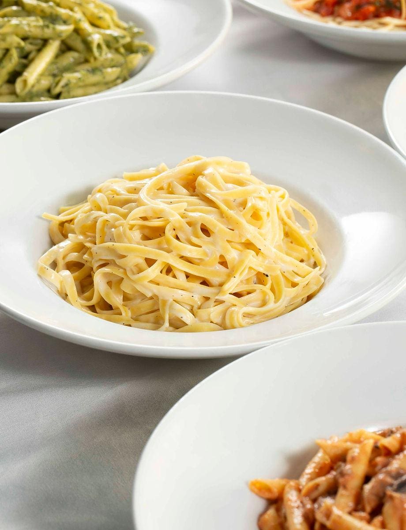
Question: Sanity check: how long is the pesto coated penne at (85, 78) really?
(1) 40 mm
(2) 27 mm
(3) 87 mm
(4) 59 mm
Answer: (4) 59 mm

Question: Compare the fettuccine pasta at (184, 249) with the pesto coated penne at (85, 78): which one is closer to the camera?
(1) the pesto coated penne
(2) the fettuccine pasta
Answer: (2) the fettuccine pasta

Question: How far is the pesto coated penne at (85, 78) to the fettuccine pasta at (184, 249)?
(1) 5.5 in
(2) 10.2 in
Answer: (2) 10.2 in

